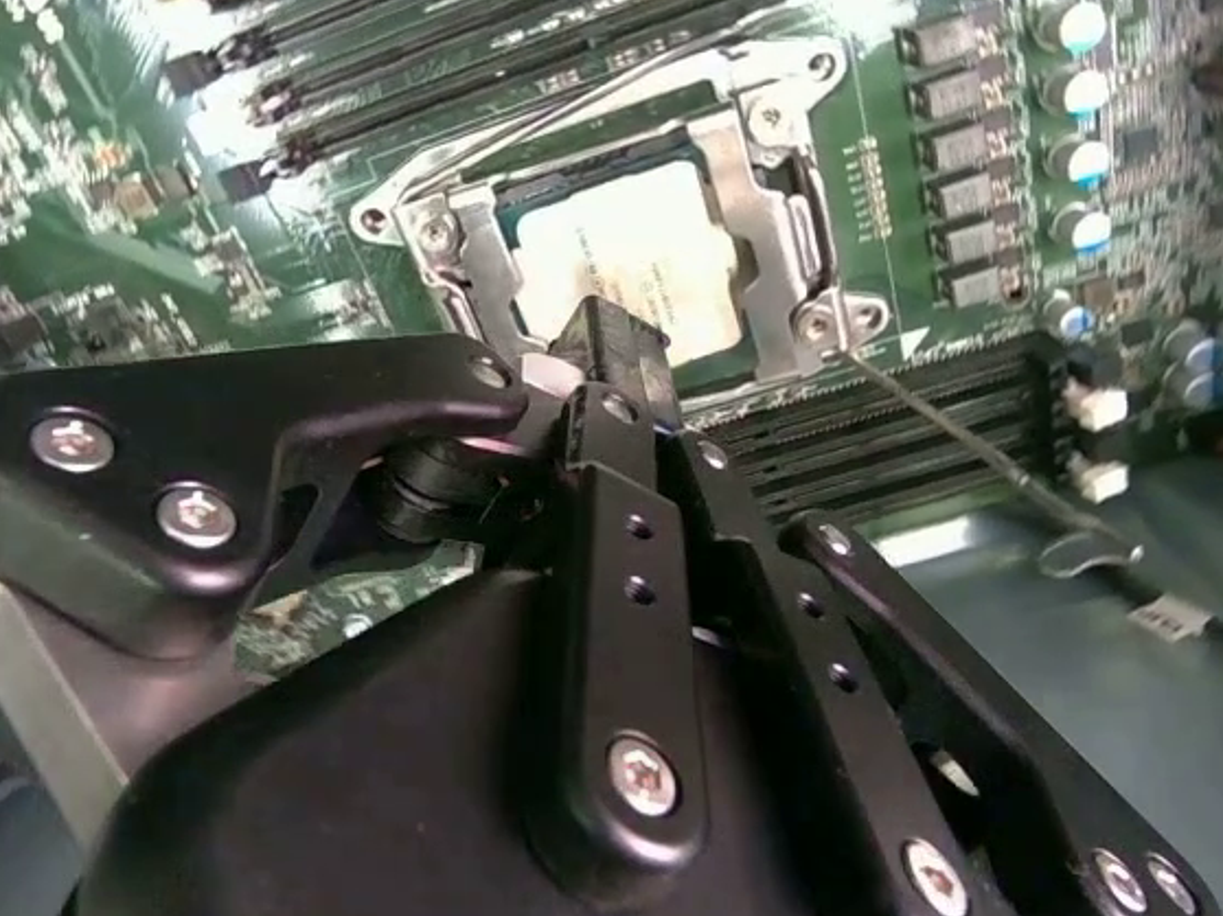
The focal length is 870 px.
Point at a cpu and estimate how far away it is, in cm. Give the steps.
Pixel: (623, 255)
Opposite edges: (522, 314), (734, 243)
Apparent size = √((734 − 522)² + (314 − 243)²) = 224 px
Physical size ≈ 4.7 cm
Depth = focal length × physical size ÷ apparent size = 870 × 4.7 ÷ 224 = 18.3 cm
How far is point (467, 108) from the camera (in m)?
0.171
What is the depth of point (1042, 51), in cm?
16.7
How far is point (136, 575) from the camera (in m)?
0.064
